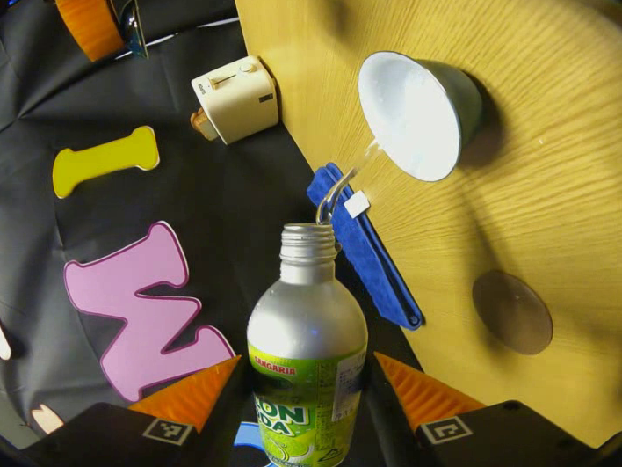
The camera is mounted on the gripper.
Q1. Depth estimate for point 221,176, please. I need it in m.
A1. 0.596 meters

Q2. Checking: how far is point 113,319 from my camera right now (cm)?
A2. 45.0 centimeters

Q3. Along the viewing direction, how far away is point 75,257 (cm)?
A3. 49.7 centimeters

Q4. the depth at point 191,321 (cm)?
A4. 47.9 centimeters

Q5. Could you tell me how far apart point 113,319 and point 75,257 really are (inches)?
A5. 8.4 inches

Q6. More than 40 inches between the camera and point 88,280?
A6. no

